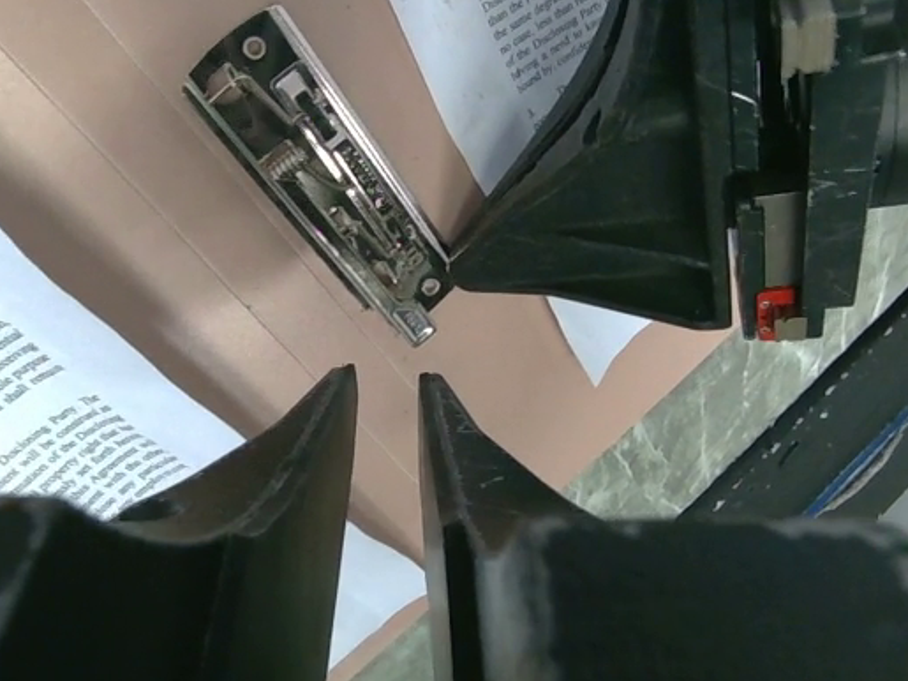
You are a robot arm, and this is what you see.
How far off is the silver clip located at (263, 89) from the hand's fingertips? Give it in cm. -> 8 centimetres
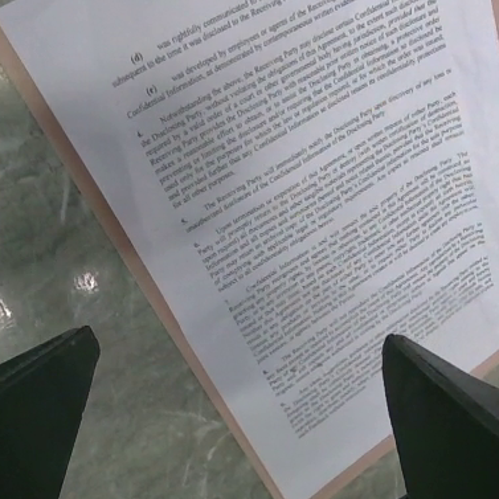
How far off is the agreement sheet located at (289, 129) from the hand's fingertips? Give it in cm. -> 13 centimetres
